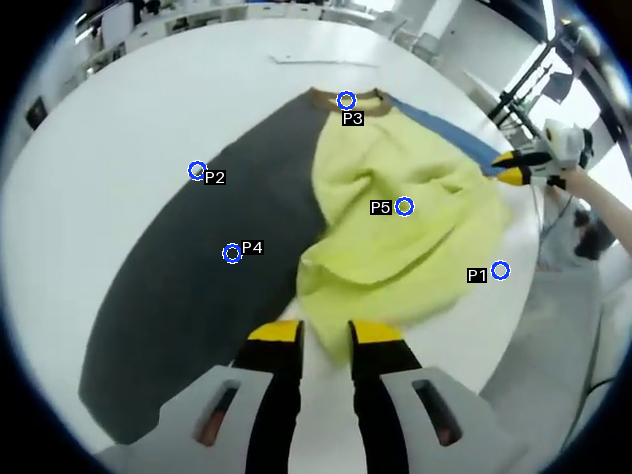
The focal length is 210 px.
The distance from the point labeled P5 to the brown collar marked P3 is 18.2cm.
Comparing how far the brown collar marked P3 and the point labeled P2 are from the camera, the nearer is the point labeled P2.
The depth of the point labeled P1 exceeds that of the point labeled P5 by 3.0cm.
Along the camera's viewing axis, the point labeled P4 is 13.7cm out.
